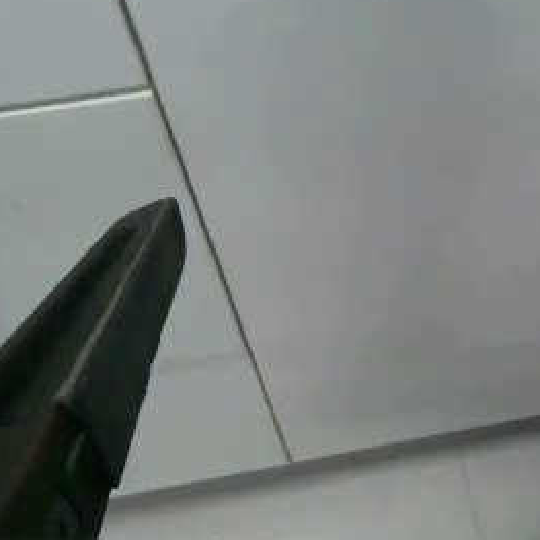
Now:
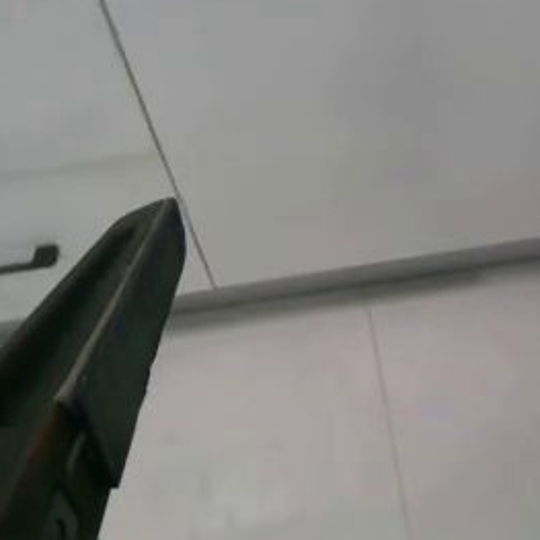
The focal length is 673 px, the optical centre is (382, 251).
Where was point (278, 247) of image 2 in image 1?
[375, 420]
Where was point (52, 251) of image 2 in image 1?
hidden
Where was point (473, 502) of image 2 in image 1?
out of view
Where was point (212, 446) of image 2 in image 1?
out of view
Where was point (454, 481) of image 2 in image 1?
out of view
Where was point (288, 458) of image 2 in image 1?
out of view
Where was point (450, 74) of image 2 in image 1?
out of view
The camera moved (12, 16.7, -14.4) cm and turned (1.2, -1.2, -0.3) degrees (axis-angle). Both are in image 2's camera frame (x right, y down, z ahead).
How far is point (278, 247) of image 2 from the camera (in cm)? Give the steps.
Same point in image 1: (375, 420)
Lens distortion: small
Without the rotation = (375, 420) rotated by (-1.2, 1.2, 0.3) degrees = (388, 435)
Disparity in y = 435 − 247 = 188 px
Pixels from centre = 435 − 251 = 184 px
Depth = (focal length × move down − pixels from centre × move ahead) / disparity = (673 × 16.7 − 184 × (-14.4)) / 188 = (11239.1 − (-2649.6)) / 188 = 13888.7 / 188 = 73.9 cm
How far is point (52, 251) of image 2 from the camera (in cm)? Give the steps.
Same point in image 1: hidden, so can't triangulate
Depth ≈ 66.9 cm
